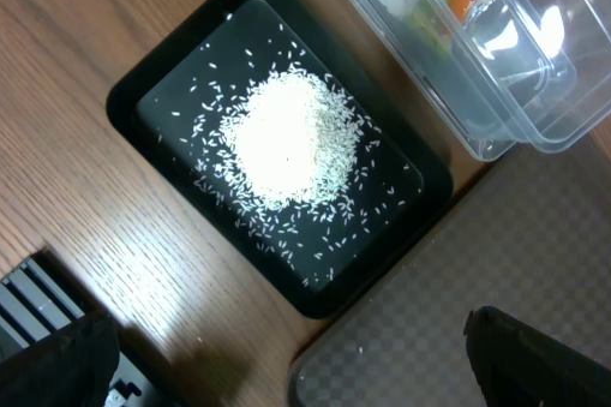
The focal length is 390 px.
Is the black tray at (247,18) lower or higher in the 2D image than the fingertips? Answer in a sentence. The black tray at (247,18) is higher in the 2D image.
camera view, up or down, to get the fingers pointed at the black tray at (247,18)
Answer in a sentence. Go up to aim at the black tray at (247,18).
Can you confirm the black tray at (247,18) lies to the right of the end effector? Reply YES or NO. NO
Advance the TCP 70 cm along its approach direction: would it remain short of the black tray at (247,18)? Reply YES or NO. NO
